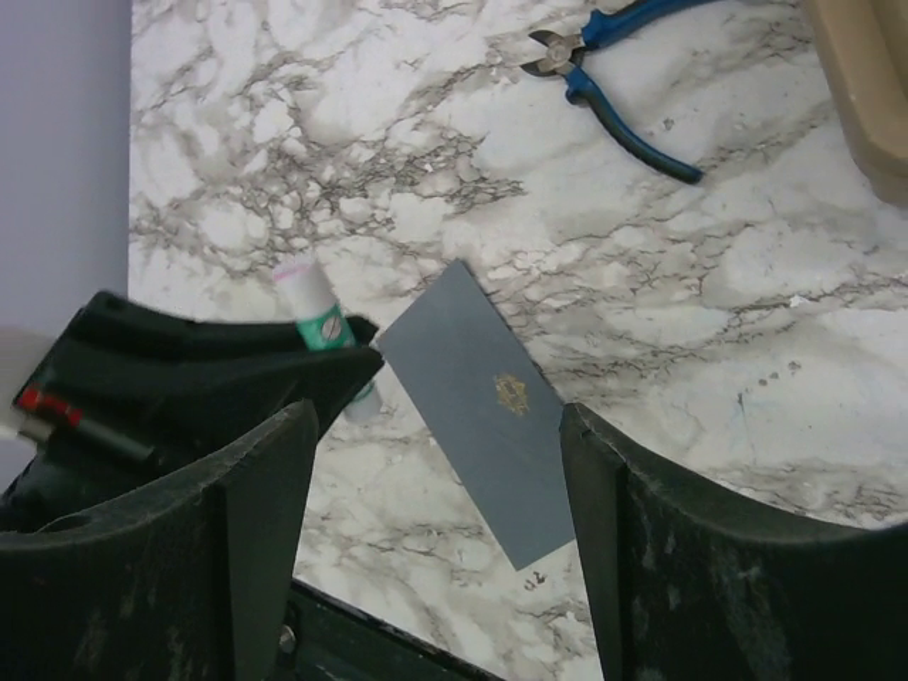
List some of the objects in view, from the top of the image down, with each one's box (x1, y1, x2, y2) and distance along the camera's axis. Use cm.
- blue wire cutters: [521, 0, 715, 184], 36.7 cm
- dark gray notebook: [379, 261, 575, 570], 43.2 cm

